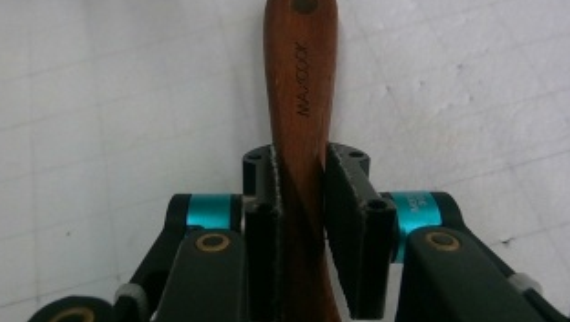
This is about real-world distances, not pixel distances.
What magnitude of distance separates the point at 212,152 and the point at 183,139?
0.011m

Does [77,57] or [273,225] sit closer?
[273,225]

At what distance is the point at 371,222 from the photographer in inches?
2.81

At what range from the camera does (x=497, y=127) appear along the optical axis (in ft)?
0.417

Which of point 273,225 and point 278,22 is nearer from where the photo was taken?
point 273,225

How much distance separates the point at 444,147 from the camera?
0.125 metres

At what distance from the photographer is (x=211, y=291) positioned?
0.178ft

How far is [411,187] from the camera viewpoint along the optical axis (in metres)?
0.120

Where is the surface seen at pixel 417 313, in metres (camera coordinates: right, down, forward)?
(0.021, 0.024, 0.064)

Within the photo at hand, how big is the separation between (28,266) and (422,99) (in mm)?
132

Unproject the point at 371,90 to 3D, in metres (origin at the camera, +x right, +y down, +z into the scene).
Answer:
(0.028, -0.023, 0.133)

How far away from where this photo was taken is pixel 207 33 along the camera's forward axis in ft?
0.472

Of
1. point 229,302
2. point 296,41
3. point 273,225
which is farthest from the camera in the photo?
point 296,41

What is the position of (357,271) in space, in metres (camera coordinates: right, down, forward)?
(0.013, 0.021, 0.075)

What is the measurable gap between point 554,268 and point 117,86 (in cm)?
14.4

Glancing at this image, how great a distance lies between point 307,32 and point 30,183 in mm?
98

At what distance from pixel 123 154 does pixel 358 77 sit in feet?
0.268

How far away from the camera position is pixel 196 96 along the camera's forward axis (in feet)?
0.438

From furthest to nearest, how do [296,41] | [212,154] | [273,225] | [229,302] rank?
[212,154], [296,41], [273,225], [229,302]

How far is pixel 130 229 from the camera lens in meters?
0.116

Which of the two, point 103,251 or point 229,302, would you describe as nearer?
point 229,302

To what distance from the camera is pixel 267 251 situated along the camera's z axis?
0.074 metres

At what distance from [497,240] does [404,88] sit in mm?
54
